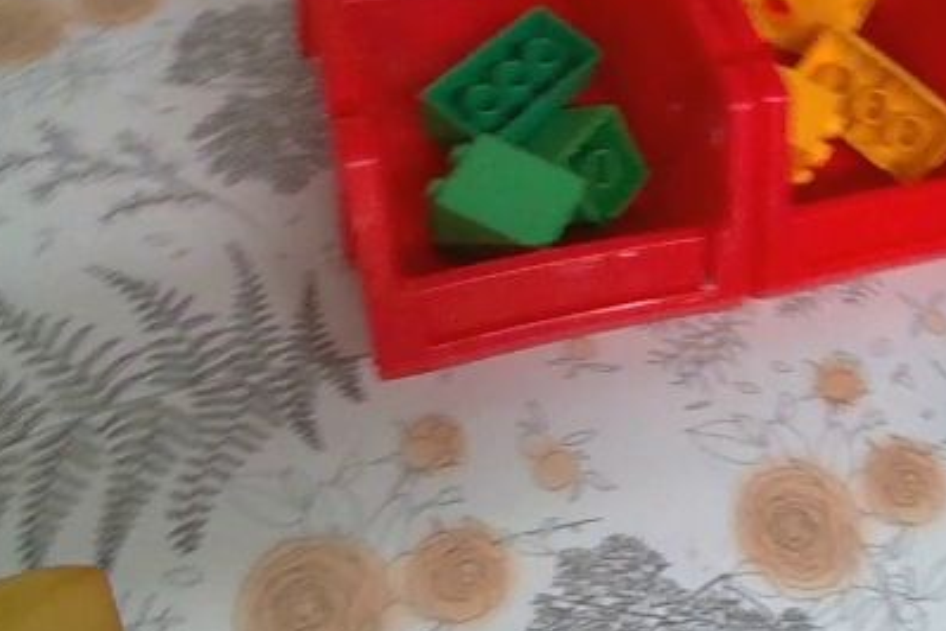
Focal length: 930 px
Q: Please compare the green lego at column 534, row 65 and the floral cloth at column 681, row 575 and say which is nearer to the camera.
A: The floral cloth is the nearer one.
Q: Give me the width of the green lego at column 534, row 65, please. Give it in mm.
A: That'd be about 36mm.
